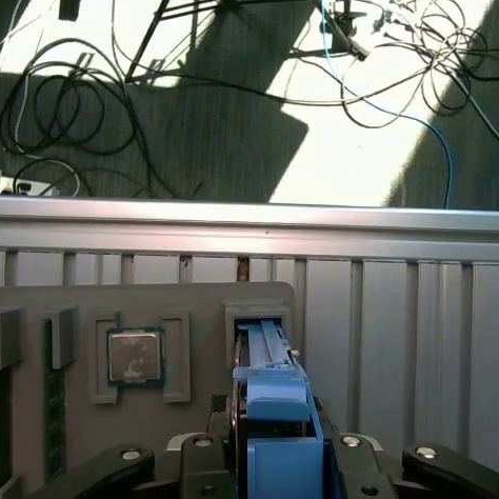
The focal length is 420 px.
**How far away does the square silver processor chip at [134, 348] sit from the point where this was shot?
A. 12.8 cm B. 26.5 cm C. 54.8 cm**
B.

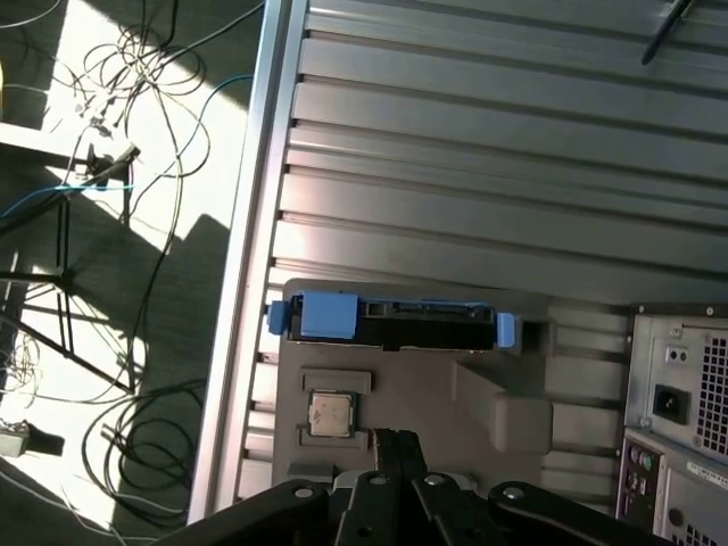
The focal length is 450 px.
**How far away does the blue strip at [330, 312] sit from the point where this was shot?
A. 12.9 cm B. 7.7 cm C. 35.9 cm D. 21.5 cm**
D.

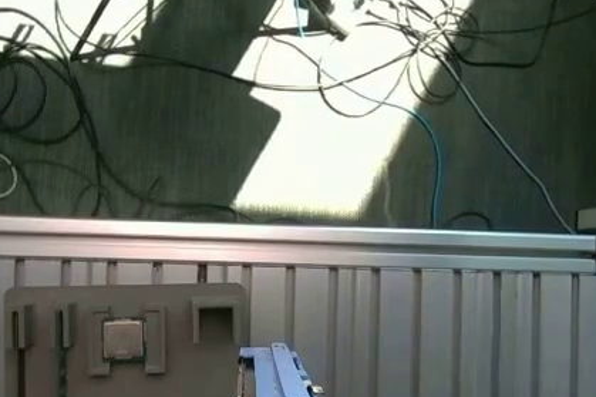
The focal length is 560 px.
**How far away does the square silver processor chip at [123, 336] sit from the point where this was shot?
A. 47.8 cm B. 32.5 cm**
A.

